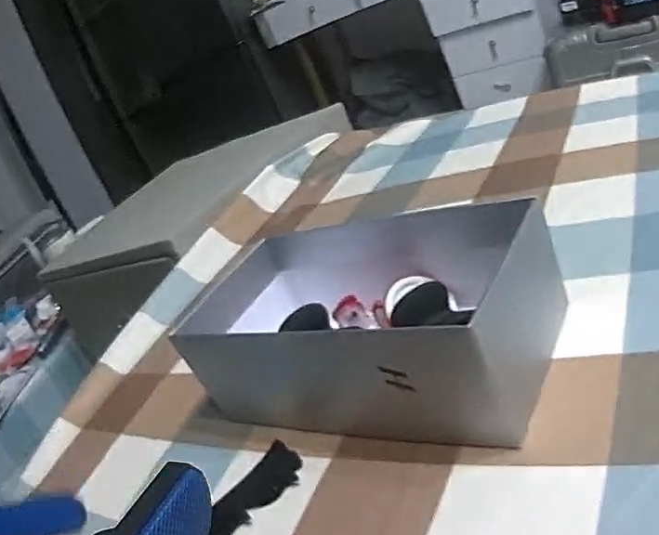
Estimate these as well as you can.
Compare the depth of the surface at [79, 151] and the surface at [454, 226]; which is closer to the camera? surface at [454, 226]
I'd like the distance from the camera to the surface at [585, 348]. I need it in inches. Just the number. 9.4
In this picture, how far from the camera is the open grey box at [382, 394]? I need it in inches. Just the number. 9.0
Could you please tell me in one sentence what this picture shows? An open grey box holding a few black, white and red items sits on a table covered with a checked cloth, with part of a blue and black gripper at the lower left.
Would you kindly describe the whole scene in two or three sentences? An open grey box with two dark marks on its front stands on a table with a brown, blue and white checked cloth, and some black, white and red items are visible inside it. Blue and black gripper parts reach in from the lower left. In the background there are white drawers, a grey case, a grey cabinet-like piece and some clutter at the left.
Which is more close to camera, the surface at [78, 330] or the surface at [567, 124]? surface at [567, 124]
